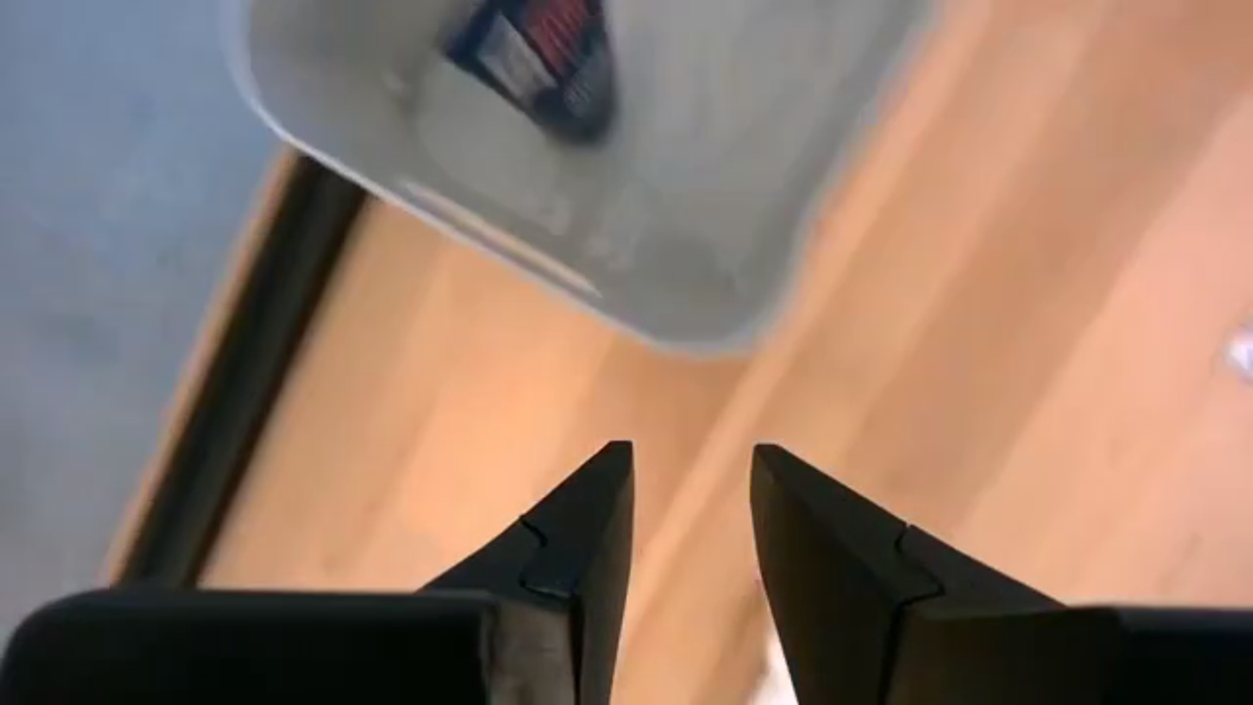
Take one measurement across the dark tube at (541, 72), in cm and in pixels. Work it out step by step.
True span ≈ 4.9 cm
Endpoints: (466, 72), (613, 72)
Apparent span = 613 - 466 = 147 px
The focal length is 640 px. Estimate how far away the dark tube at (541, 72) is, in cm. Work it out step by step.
Distance from the camera = focal length × true span / apparent span = 640 × 4.9 / 147 = 21.3 cm
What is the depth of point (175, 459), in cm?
23.0
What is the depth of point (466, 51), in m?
0.210
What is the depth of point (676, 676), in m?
0.237
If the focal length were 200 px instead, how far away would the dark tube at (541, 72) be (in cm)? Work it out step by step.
Distance from the camera = focal length × true span / apparent span = 200 × 4.9 / 147 = 6.7 cm
